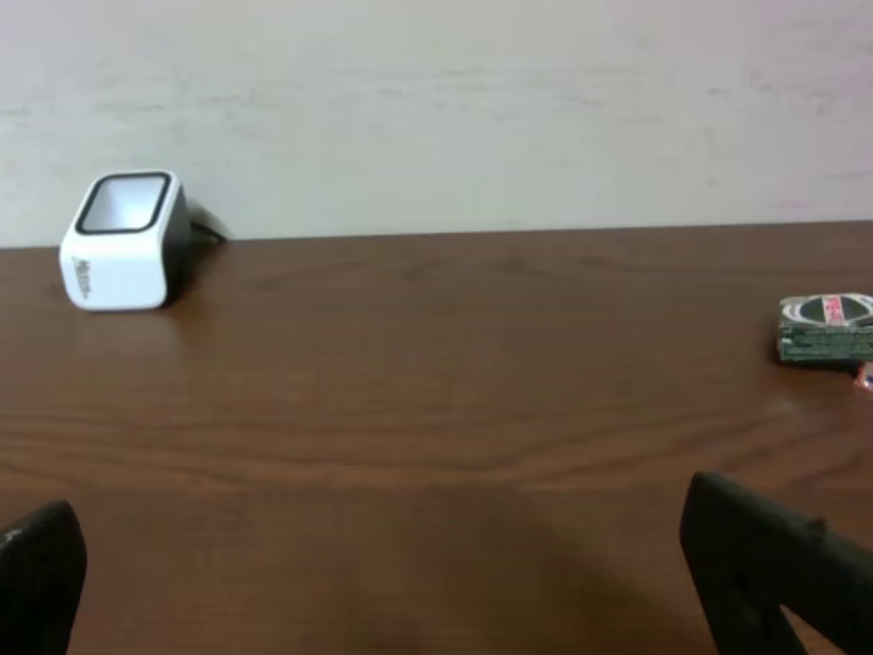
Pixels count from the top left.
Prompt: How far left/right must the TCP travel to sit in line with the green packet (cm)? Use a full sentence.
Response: Lining my fingers up with the green packet takes a sideways move of 29.4 centimeters to the right.

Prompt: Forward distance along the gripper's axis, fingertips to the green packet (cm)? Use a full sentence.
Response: Looking down the gripper's axis, the fingertips are behind the green packet by 26.4 centimeters.

